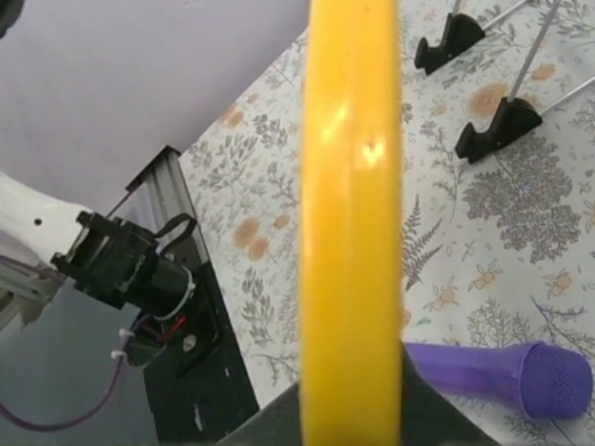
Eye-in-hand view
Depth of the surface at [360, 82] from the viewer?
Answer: Its depth is about 6.4 cm.
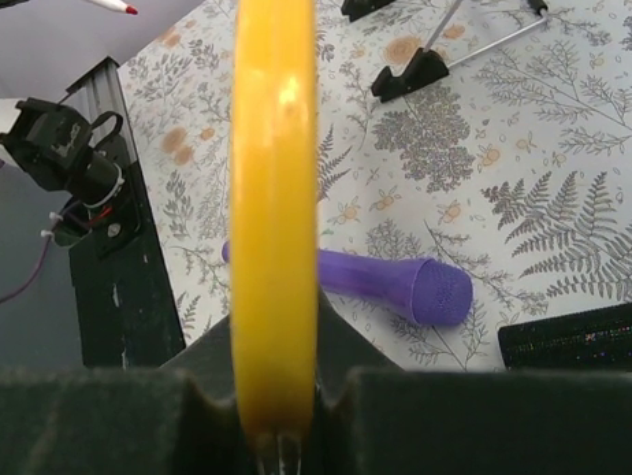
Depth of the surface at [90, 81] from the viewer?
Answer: Its depth is about 85.9 cm.
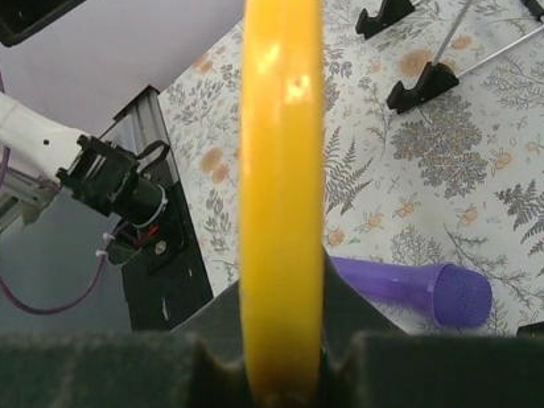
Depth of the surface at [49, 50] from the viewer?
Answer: Its depth is about 85.5 cm.
